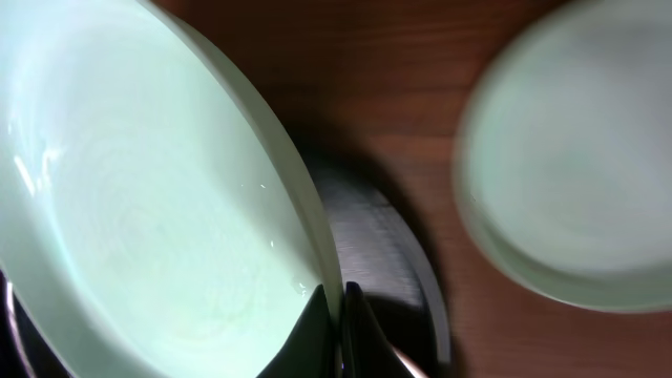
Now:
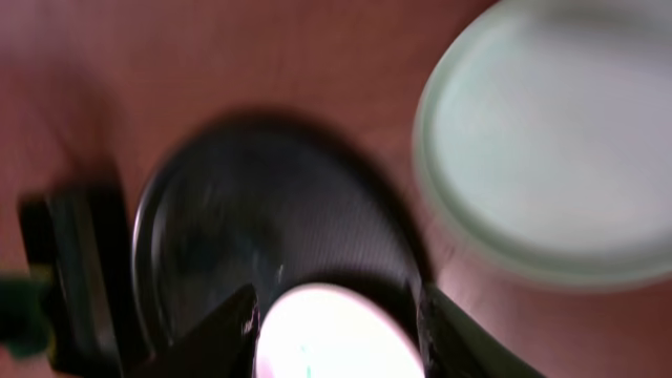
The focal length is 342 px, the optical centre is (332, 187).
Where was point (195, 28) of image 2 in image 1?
out of view
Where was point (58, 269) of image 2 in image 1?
out of view
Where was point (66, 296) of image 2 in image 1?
out of view
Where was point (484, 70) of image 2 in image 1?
[529, 78]
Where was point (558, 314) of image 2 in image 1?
[566, 333]
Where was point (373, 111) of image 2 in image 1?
[379, 113]
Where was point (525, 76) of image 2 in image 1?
[573, 89]
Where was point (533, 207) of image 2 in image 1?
[561, 232]
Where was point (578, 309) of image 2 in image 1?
[586, 327]
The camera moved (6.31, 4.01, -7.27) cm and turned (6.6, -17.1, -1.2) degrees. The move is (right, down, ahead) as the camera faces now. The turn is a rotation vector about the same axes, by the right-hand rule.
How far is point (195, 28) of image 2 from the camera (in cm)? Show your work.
Same point in image 1: out of view, so can't triangulate
Depth by eye ≈ 35.6 cm
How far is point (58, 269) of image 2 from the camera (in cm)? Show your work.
Same point in image 1: out of view, so can't triangulate
Depth by eye ≈ 48.2 cm
